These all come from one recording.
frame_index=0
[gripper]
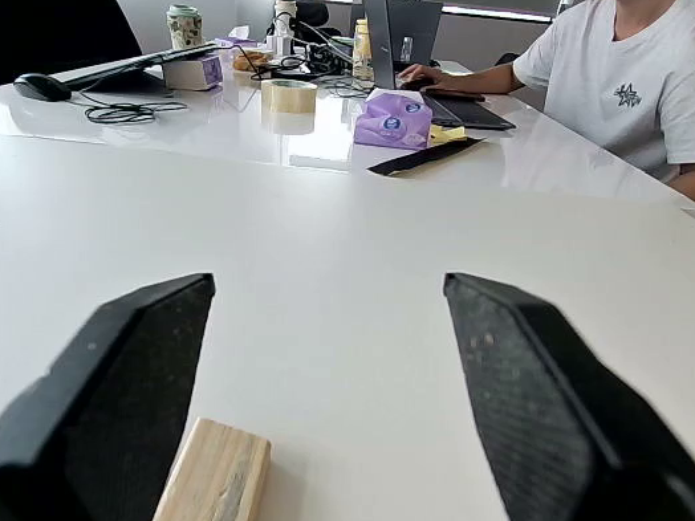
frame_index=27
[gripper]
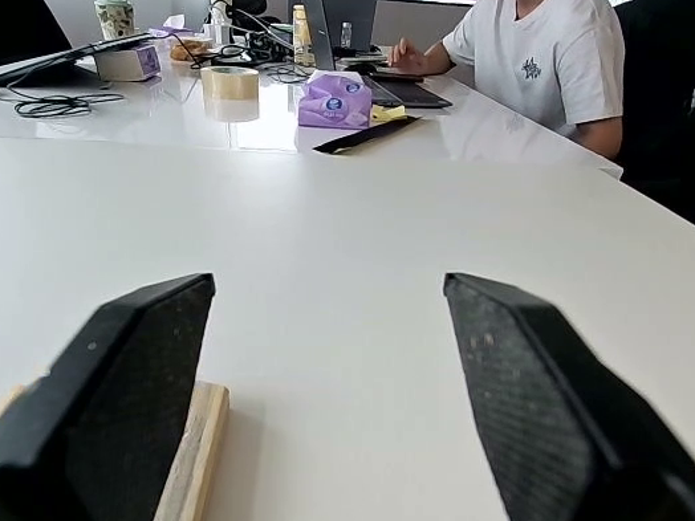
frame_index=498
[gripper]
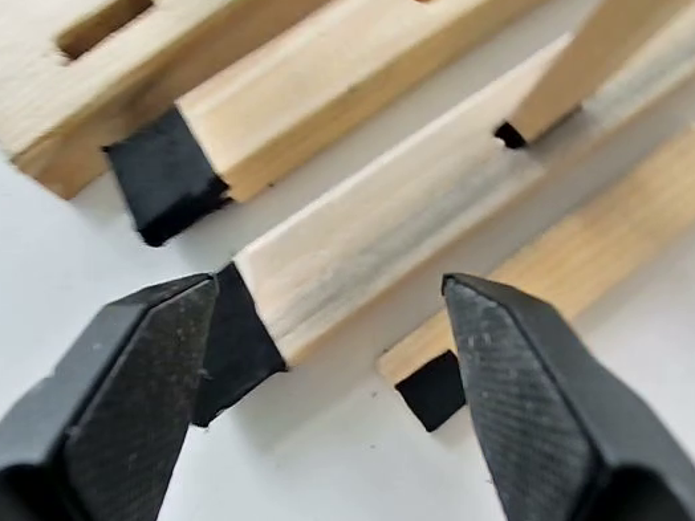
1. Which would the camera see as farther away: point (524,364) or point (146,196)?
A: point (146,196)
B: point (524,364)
A
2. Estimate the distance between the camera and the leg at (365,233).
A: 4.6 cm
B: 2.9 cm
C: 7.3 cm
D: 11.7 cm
D
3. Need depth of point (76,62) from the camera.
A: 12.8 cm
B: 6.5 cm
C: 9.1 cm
A
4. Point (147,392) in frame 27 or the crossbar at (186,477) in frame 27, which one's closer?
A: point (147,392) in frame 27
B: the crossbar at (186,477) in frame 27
A
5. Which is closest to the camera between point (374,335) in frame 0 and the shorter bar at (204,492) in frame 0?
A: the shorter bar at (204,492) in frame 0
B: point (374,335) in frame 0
A
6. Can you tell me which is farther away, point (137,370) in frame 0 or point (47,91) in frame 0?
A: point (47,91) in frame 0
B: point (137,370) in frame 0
A
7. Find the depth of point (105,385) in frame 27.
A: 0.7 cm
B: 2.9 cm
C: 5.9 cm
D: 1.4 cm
C
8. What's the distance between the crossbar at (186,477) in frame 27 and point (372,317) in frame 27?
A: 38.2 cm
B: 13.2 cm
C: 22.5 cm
B
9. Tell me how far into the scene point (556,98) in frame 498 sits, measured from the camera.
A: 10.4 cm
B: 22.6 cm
A
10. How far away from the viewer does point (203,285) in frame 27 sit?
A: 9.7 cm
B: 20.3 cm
A
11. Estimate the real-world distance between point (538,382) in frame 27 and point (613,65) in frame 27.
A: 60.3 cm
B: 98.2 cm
B
